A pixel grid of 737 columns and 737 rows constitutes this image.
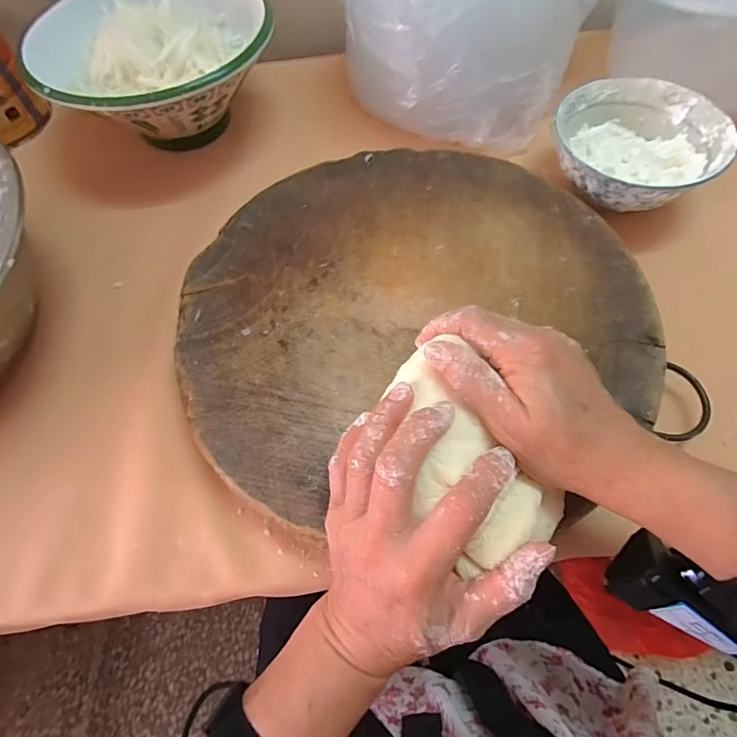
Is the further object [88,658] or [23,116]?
[88,658]

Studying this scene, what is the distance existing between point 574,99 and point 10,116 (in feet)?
1.90

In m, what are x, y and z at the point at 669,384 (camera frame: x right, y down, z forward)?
(0.235, 0.012, 0.346)

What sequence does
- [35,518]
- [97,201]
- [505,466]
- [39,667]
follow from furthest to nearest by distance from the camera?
1. [39,667]
2. [97,201]
3. [35,518]
4. [505,466]

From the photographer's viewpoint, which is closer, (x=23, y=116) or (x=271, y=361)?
(x=271, y=361)

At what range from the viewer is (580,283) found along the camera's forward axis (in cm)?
34.5

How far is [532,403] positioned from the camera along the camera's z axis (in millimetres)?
208

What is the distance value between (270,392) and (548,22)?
406mm

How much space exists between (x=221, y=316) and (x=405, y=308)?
14.3cm

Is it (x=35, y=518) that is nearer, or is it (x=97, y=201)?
(x=35, y=518)

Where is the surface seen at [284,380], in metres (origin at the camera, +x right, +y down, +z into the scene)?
(-0.061, 0.009, 0.319)

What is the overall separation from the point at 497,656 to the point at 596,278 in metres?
0.33

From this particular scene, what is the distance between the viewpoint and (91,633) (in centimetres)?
90.8

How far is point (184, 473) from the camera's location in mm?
328

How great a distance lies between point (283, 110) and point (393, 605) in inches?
21.12

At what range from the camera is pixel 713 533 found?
19.4 cm

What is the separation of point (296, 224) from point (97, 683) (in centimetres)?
100.3

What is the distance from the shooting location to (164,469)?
12.98 inches

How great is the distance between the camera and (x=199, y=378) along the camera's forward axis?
0.32 m

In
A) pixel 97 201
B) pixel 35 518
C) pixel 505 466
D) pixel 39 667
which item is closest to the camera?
pixel 505 466

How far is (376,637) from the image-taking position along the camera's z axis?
221 mm

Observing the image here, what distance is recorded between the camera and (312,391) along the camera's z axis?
12.35 inches

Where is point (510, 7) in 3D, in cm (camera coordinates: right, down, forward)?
(11.9, -30.3, 37.4)
